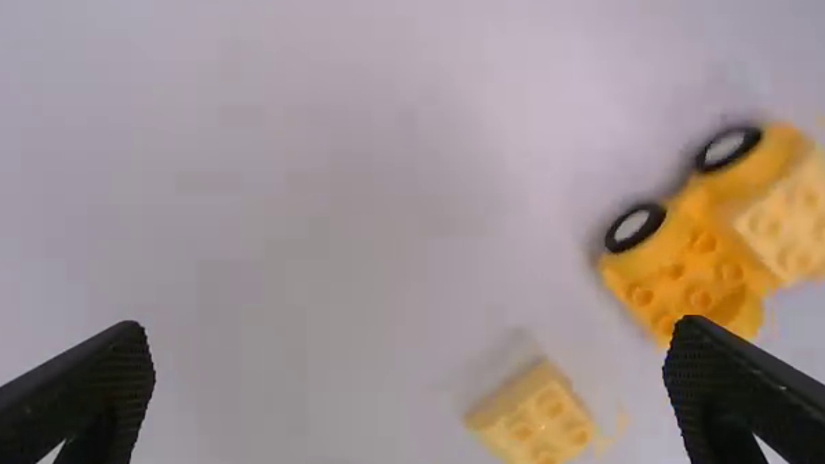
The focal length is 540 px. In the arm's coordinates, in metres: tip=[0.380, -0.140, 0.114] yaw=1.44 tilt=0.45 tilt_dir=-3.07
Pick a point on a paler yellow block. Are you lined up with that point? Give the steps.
Paler yellow block: pixel (795, 218)
Where the gripper would land: (441, 227)
Gap right in the image ≈ 0.128 m
Gap up in the image ≈ 0.009 m
Image right, in the arm's axes = (cos(yaw), sin(yaw)) = (cos(1.44), sin(1.44)) = (0.130, 0.991)
Image up, in the arm's axes = (-sin(yaw), cos(yaw)) = (-0.991, 0.130)
Move = gap right * image right + gap up * image up = 0.128 * (0.130, 0.991) + 0.009 * (-0.991, 0.130) = (0.008, 0.128) m
Target = tip + move = (0.380, -0.140) + (0.008, 0.128) = (0.388, -0.012) m
Distance to move = sqrt(0.008^2 + 0.128^2) = 0.128 m
Lined up (within 0.02 m)? 0.128 >= 0.02, so no
